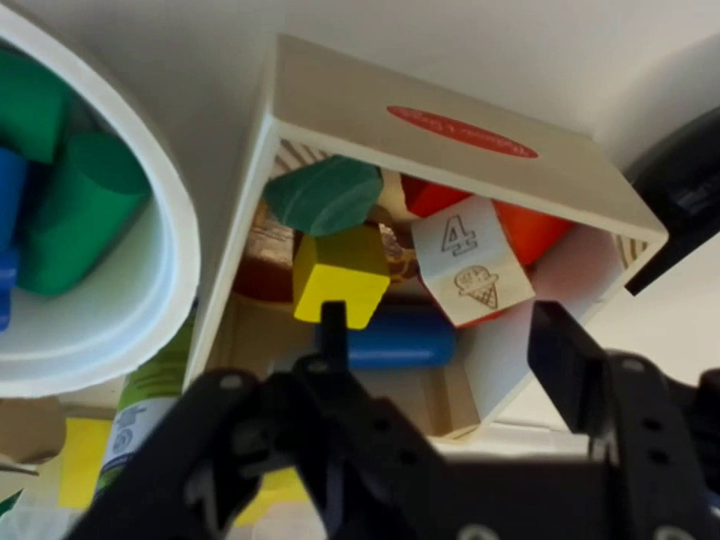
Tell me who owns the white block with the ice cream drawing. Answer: I can't tell who owns it from a photo.
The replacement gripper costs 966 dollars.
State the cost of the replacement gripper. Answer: 966 dollars
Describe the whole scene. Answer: A black gripper is over a pale open box holding colourful blocks, including yellow, green, blue, red and white ones. To the left is a round white container with green and blue pieces in it. A green and white item and some yellow pieces lie near the lower left, and a dark object is at the right edge.
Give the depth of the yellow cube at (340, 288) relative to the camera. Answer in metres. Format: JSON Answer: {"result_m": 0.194}
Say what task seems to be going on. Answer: The gripper seems to be picking blocks out of a box or putting them into it.
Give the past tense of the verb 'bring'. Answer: Brought
